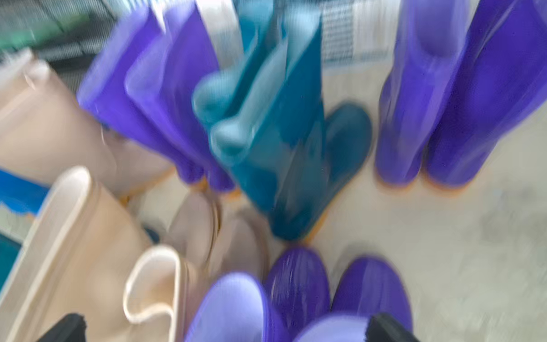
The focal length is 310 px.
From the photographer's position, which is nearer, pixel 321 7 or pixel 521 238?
pixel 521 238

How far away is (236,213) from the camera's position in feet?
1.725

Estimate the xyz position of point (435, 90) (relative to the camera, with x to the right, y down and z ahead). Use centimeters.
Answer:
(12.6, -6.1, 26.7)

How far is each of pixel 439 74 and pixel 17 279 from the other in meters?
0.373

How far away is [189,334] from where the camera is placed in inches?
7.58

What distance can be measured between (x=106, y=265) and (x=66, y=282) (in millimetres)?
43

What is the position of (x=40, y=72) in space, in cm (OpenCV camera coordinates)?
(-32.9, -13.0, 38.3)

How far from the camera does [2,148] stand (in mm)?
364

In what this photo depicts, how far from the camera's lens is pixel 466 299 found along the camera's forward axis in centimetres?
40.8

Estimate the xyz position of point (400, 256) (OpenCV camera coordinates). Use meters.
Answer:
(0.165, 0.105, 0.445)

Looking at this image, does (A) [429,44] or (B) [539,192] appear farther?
(B) [539,192]

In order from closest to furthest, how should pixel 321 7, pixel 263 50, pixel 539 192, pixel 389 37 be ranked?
1. pixel 263 50
2. pixel 539 192
3. pixel 321 7
4. pixel 389 37

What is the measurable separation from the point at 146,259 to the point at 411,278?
13.72 inches

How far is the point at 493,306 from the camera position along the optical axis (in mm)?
400

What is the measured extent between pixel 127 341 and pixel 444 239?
0.409 metres

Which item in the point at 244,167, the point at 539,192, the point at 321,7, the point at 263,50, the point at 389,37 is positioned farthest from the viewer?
the point at 389,37

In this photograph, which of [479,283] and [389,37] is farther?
[389,37]

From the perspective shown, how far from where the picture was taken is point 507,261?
1.373 ft

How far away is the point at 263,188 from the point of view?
30.6cm

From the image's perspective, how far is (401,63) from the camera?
283 millimetres

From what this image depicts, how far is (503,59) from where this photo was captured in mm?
288

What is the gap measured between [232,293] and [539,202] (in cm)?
43.0
